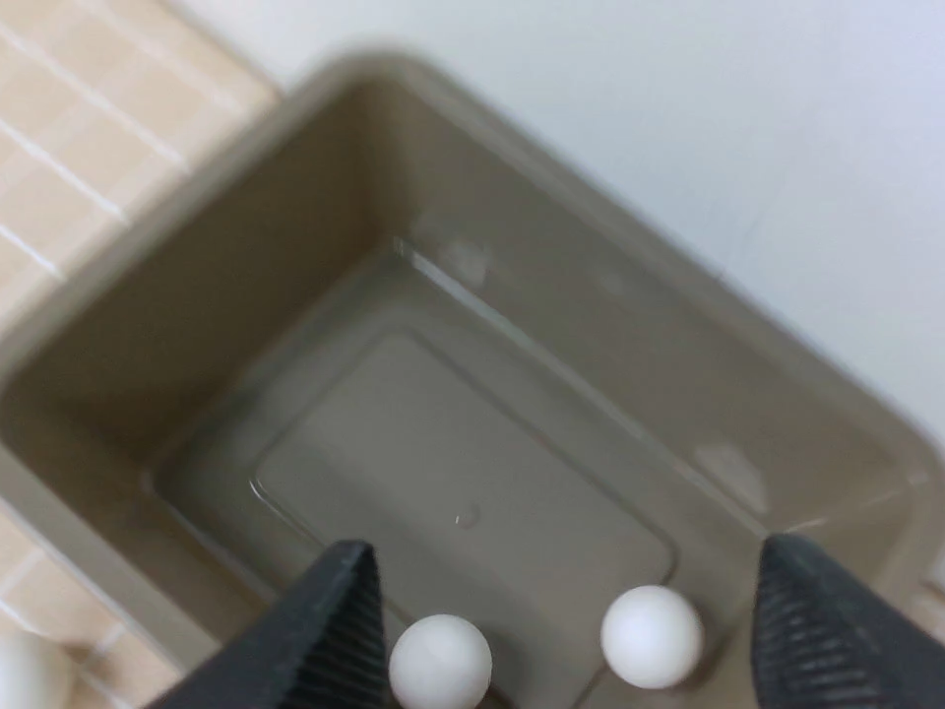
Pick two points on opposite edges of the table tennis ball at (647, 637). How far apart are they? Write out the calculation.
True size: about 3.9 cm
Endpoints: (600, 637), (702, 637)
Size in the image = 702 - 600 = 102 px
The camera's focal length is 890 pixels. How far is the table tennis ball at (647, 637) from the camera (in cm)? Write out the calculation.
Depth = focal length * true size / size in the image = 890 * 3.9 / 102 = 34.0 cm
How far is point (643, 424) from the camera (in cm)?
40.5
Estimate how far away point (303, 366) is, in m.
0.398
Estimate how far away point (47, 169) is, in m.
0.420
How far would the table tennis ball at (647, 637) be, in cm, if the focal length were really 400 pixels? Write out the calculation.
Depth = focal length * true size / size in the image = 400 * 3.9 / 102 = 15.3 cm
